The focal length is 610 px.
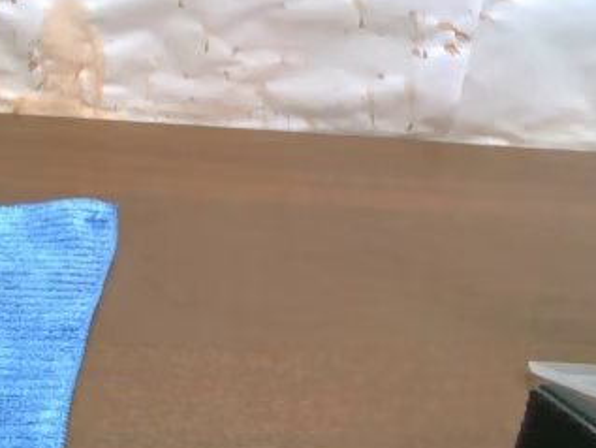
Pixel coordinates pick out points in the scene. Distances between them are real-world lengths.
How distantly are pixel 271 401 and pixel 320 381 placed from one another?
33 mm

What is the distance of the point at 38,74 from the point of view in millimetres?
570

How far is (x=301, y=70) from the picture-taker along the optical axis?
1.998 feet

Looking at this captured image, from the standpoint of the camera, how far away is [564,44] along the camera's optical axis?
63.8 centimetres

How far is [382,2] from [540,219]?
243 mm

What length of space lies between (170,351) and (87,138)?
0.949 ft

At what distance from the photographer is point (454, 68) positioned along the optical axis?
2.072 feet

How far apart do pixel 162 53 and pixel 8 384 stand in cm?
37.6

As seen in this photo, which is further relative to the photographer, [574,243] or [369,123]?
[369,123]

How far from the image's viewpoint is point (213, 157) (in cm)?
55.9

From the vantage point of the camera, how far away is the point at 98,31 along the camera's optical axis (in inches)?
22.00

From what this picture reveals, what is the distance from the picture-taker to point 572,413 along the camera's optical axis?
88mm

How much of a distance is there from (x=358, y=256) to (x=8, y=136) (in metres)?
0.34

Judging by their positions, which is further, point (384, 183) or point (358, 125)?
point (358, 125)

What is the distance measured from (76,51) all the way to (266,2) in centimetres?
18.9

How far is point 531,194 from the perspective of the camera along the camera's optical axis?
58.4 centimetres

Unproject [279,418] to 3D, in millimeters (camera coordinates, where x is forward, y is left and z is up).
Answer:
(318, 11, -100)

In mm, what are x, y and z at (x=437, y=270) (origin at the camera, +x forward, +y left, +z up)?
(457, -98, -33)

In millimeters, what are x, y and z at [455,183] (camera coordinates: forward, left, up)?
(582, -142, 37)

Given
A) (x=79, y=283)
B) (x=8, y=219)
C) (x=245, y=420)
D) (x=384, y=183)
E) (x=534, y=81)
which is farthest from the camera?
(x=534, y=81)

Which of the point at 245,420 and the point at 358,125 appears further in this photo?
the point at 358,125

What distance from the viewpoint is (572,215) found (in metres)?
0.56

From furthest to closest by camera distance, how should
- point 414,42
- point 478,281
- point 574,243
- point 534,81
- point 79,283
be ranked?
point 534,81
point 414,42
point 574,243
point 478,281
point 79,283
